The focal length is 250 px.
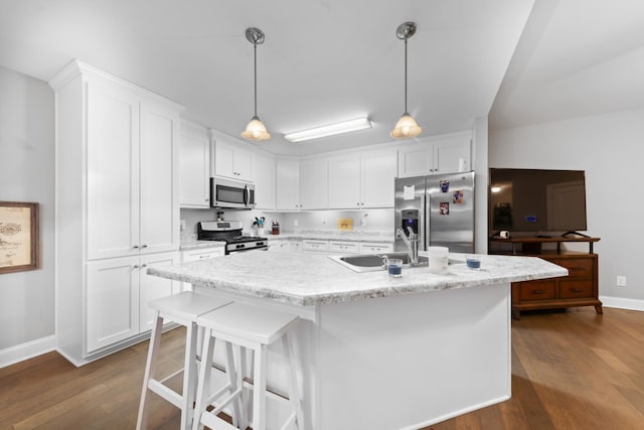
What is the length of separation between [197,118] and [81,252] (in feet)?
6.09

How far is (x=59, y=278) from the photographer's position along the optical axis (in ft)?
7.38

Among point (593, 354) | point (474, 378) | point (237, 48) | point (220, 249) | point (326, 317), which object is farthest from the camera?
point (220, 249)

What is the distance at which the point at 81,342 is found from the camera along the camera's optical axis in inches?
79.8

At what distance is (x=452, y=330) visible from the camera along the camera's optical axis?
1.46 m

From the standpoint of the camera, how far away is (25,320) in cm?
213

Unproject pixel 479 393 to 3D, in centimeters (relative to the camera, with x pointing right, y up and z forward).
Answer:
(98, -110, 156)

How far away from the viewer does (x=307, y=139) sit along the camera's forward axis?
3.51m

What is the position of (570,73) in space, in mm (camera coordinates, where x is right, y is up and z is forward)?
(2352, 1345, 2393)

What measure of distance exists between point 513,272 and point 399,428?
41.4 inches

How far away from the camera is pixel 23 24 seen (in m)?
1.59

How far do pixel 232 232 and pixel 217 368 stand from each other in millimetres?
2385

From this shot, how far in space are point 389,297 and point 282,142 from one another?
3.24m

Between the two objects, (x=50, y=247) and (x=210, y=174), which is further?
(x=210, y=174)

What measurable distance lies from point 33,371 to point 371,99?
3714 mm

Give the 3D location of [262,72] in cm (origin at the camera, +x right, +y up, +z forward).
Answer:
(-50, 119, 211)

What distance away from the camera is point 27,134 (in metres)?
2.13

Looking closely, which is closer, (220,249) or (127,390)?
(127,390)

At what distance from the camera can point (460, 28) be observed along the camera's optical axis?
5.33 ft

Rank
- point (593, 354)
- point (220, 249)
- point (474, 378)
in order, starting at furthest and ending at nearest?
1. point (220, 249)
2. point (593, 354)
3. point (474, 378)

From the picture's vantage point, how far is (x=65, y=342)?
85.7 inches

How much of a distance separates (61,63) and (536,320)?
525 cm

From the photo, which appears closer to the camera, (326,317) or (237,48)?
(326,317)
